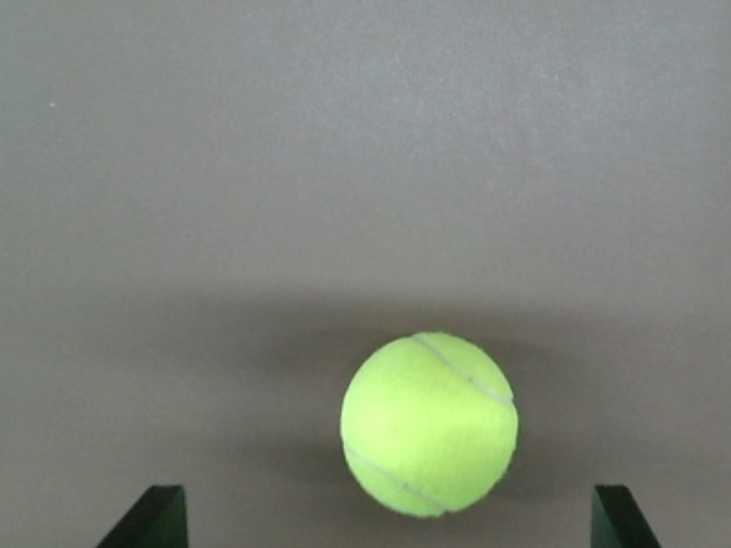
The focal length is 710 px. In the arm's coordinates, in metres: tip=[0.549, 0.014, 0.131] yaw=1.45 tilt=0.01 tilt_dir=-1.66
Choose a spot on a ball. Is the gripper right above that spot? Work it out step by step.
Ball: at (430, 424)
Going straight down, the gripper lands at: (408, 386)
Gap right in the image ≈ 0.008 m
Gap up in the image ≈ -0.013 m
Image right, in the arm's axes = (cos(yaw), sin(yaw)) = (cos(1.45), sin(1.45)) = (0.121, 0.993)
Image up, in the arm's axes = (-sin(yaw), cos(yaw)) = (-0.993, 0.121)
Move = gap right × image right + gap up × image up = 0.008 × (0.121, 0.993) + (-0.013) × (-0.993, 0.121) = (0.014, 0.006) m
Target = tip + move = (0.549, 0.014) + (0.014, 0.006) = (0.563, 0.020) m
Length of the move = √(0.014² + 0.006²) = 0.015 m
Lined up (within 0.02 m)? 0.015 < 0.02, so yes
